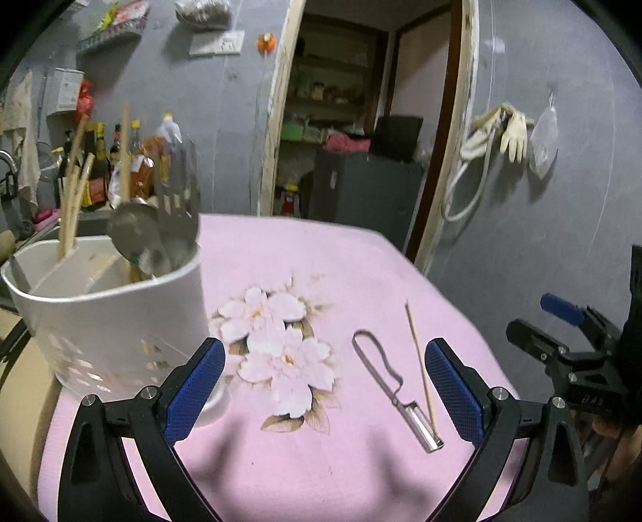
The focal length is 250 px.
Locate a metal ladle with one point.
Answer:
[136,233]

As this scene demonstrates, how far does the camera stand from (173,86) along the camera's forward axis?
0.503 m

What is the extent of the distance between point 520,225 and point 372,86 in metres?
1.706

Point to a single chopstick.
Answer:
[421,360]

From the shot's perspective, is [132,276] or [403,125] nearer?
[132,276]

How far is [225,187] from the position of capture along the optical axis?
0.737 m

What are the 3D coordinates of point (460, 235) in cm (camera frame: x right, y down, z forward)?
(61.8, -15.9, 97.6)

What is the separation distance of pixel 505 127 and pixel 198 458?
1096 millimetres

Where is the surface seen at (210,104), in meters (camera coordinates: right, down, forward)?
(-0.346, -0.515, 0.578)

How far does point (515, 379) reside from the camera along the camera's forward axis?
62.1 centimetres

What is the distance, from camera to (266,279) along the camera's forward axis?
323 mm

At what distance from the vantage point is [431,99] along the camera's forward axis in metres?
1.069

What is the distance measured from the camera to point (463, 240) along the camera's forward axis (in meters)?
0.952

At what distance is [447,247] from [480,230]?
197 mm

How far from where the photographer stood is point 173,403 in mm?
60

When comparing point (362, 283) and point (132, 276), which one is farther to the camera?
point (362, 283)

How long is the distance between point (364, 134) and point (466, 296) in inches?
58.43

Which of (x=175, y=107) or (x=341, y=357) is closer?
(x=341, y=357)

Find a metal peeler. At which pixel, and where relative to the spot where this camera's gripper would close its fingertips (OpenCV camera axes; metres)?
(395, 387), offset (0.069, 0.074, 0.074)

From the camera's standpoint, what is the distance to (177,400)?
63 millimetres
